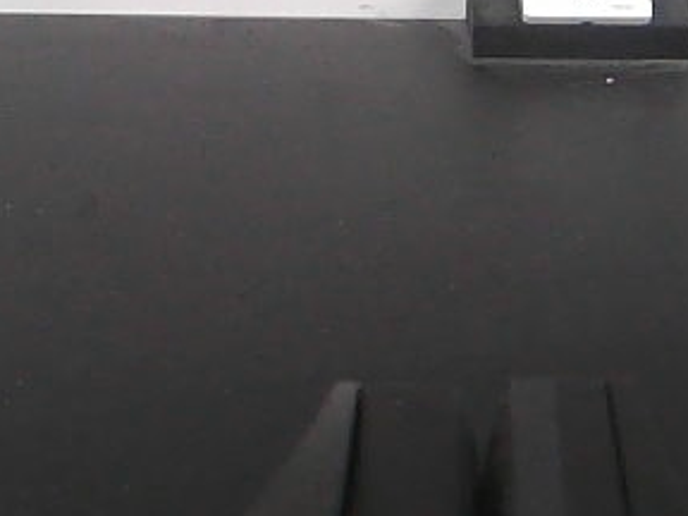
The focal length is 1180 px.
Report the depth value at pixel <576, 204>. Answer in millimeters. approx. 552 millimetres
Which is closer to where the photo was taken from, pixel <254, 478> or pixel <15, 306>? pixel <254, 478>
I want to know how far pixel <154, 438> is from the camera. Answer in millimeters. approx. 403 millimetres
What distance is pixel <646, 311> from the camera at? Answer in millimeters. approx. 465 millimetres
